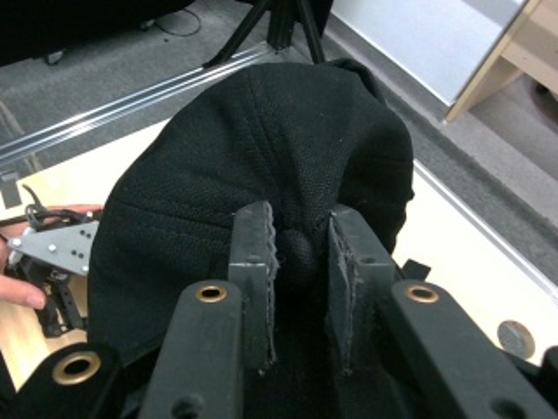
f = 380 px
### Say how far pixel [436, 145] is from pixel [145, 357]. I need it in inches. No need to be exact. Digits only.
64

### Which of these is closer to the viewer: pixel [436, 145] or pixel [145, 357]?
pixel [145, 357]

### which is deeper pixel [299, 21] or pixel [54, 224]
pixel [299, 21]

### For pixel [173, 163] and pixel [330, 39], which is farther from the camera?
pixel [330, 39]

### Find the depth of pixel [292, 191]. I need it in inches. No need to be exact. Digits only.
4

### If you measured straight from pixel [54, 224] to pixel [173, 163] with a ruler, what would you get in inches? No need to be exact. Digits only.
12

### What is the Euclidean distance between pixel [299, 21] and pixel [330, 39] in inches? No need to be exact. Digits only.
9

